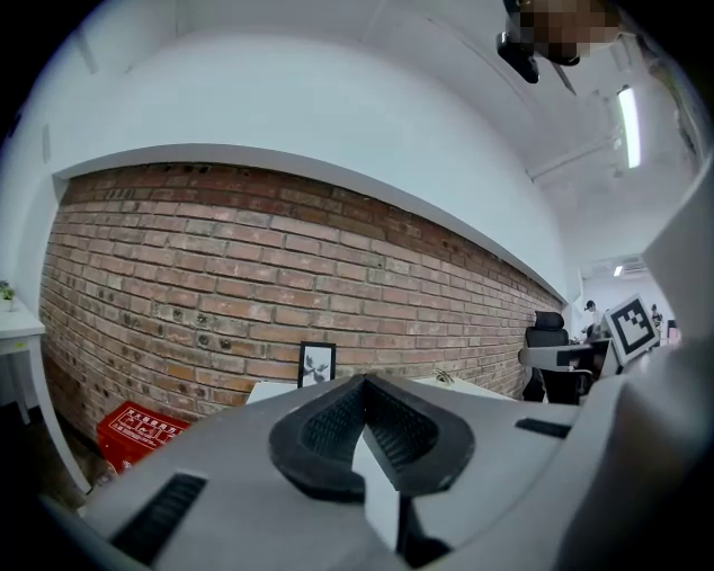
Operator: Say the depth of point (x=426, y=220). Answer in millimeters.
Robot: Somewhere near 722mm.
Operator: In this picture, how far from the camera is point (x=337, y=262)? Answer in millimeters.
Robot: Estimated at 567mm.
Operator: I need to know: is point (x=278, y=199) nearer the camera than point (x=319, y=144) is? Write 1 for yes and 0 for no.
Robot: 0
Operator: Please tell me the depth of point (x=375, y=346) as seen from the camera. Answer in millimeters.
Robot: Roughly 581mm from the viewpoint.
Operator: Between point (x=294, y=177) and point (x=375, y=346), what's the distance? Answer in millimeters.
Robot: Estimated: 680mm.
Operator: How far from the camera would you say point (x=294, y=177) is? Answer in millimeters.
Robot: 540mm.
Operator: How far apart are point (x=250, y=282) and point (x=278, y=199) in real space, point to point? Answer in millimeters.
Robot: Looks like 292mm.
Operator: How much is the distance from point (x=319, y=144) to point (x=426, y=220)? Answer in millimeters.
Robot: I get 541mm.
